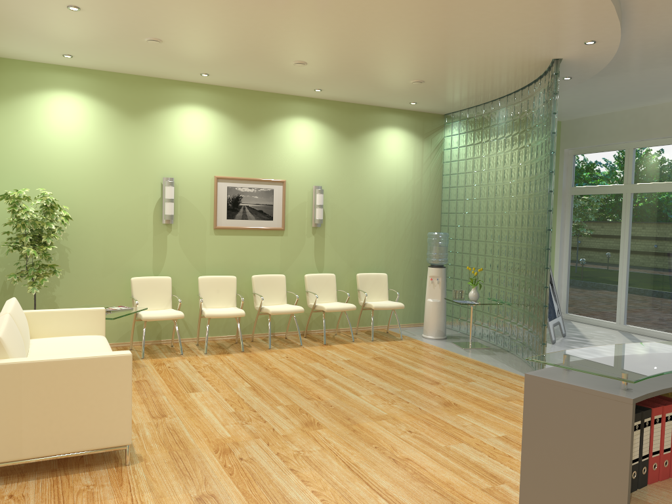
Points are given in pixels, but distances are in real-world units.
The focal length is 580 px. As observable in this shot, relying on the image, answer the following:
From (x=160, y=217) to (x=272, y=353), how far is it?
222 centimetres

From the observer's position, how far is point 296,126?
809cm

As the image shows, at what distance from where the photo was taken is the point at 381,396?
17.9 feet

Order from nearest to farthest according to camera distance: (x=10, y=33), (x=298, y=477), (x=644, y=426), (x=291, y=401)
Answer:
(x=644, y=426)
(x=298, y=477)
(x=291, y=401)
(x=10, y=33)

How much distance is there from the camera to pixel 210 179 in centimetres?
760

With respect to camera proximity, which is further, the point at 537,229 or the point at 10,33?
the point at 537,229

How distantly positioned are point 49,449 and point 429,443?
258 cm

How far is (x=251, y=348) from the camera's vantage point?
7.31 meters

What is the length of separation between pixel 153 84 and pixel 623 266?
7530 millimetres

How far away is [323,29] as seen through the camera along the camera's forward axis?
5227 millimetres

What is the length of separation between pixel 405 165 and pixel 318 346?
3.16m

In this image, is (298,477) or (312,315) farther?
(312,315)

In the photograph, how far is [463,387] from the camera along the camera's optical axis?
19.2 ft

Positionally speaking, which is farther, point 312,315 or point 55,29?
point 312,315

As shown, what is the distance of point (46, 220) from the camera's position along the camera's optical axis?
21.7 feet

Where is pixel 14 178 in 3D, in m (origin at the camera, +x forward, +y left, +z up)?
(6.62, 3.65, 0.83)

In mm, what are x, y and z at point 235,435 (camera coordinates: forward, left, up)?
(4386, 754, -1382)

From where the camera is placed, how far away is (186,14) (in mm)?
4934

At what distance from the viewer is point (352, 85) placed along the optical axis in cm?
738

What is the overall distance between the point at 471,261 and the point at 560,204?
2.84m

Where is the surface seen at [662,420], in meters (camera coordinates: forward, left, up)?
(2.14, -1.20, -0.62)

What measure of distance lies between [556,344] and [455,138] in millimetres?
3370

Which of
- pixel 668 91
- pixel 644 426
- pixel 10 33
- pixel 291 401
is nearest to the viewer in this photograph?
pixel 644 426
